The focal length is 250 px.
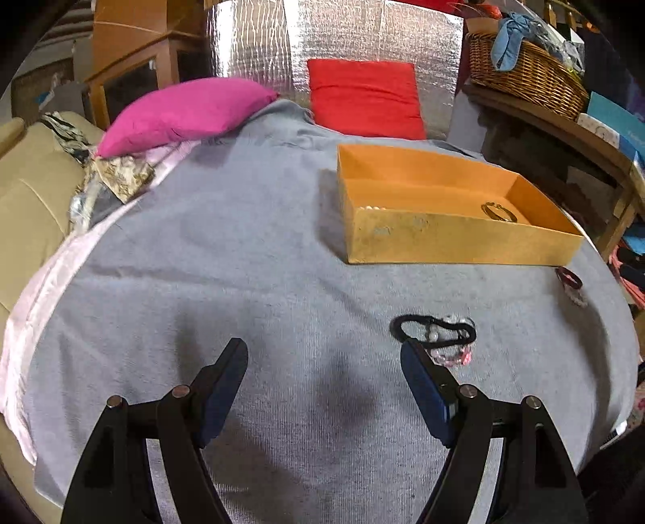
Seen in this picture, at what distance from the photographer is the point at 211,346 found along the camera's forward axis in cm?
17.5

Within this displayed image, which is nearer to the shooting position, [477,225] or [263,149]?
[477,225]

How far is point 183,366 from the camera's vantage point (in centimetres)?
16.1

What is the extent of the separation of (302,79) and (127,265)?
35.36 inches

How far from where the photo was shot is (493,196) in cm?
36.9

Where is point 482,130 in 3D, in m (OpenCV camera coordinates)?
(0.753, -0.686, 0.829)

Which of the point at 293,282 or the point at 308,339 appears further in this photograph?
the point at 293,282

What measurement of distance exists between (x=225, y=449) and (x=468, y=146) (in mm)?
1310

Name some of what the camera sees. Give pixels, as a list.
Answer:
- pink sparkly bracelet (451, 355)
- black band (433, 329)

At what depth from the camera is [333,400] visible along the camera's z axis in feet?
0.49

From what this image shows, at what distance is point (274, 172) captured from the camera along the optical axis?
0.40m

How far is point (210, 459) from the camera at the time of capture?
117 millimetres

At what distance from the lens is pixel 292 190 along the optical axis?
35.1 centimetres

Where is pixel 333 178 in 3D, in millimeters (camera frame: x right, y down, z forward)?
(19, -161, 382)

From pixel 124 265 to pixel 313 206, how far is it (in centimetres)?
26.2

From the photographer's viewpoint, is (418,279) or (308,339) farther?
(418,279)

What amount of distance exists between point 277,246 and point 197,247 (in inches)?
3.77

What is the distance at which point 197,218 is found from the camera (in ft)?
0.99
